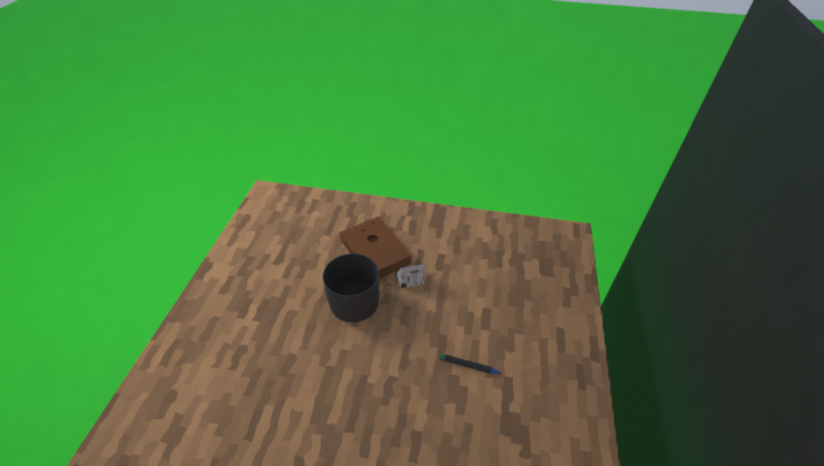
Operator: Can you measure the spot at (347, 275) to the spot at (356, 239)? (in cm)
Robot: approximately 10.3 cm
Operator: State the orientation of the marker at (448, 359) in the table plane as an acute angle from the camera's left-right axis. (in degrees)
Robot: approximately 17°
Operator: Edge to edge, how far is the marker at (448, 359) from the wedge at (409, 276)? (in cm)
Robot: approximately 17.0 cm
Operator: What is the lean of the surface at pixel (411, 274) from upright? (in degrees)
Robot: approximately 0°
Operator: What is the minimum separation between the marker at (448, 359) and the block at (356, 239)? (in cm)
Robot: approximately 21.9 cm
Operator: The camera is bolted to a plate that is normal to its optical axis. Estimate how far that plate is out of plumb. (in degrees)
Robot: approximately 45°
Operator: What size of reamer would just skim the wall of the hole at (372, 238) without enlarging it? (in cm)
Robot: approximately 2.5 cm
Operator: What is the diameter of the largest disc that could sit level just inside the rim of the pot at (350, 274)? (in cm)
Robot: approximately 10.3 cm
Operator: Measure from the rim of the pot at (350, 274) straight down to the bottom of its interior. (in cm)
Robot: approximately 8.5 cm
